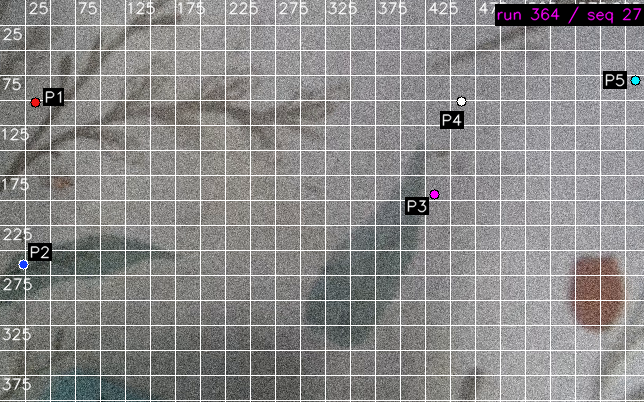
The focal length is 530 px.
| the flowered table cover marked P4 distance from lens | 9.1 centimetres |
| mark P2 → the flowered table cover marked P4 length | 7.4 centimetres |
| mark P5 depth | 9.4 centimetres |
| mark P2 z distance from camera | 8.3 centimetres |
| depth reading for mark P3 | 9.2 centimetres |
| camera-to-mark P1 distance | 7.9 centimetres |
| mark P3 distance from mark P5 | 2.8 centimetres |
